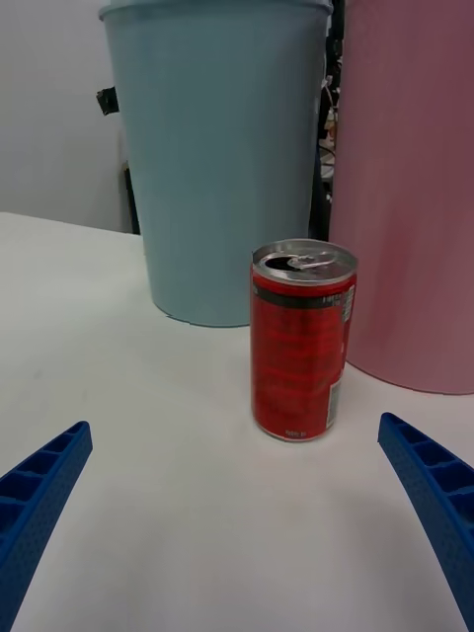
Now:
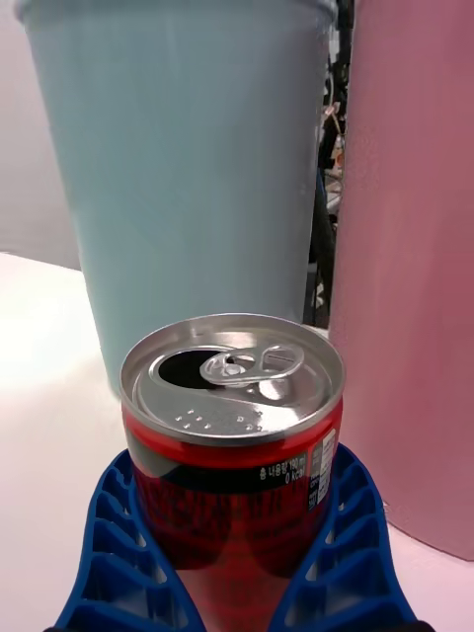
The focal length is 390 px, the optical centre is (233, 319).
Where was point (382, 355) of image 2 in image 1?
[366, 250]
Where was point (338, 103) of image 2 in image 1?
[330, 76]
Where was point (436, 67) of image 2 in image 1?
[394, 55]
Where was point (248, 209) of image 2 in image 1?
[270, 156]
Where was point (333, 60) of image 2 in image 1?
[325, 34]
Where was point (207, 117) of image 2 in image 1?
[245, 88]
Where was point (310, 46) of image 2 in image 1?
[314, 36]
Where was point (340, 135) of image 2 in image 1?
[332, 108]
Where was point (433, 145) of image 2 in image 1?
[393, 103]
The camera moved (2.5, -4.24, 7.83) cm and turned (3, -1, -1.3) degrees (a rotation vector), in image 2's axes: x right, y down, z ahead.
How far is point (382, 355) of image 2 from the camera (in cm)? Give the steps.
In image 1: (366, 250)
Lens distortion: small
With the camera's turn undone = (366, 250) rotated by (-3, 1, 1.3) degrees = (374, 274)
Shift in y = 274 - 355 = -81 px
Pixels from centre = 274 - 319 = -45 px
Depth = (focal length * move down - pixels from centre * move ahead) / shift = (390 * (-4.24) - (-45) * 7.83) / (-81) = (-1653.6 - (-352.35)) / (-81) = -1301.25 / (-81) = 16.1 cm
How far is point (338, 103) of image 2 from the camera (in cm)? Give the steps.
In image 1: (330, 76)
Lens distortion: small
With the camera's turn undone = (330, 76) rotated by (-3, 1, 1.3) degrees = (339, 105)
Shift in y = 105 - 103 = 2 px, too small to triangulate
Depth ≈ 69.0 cm
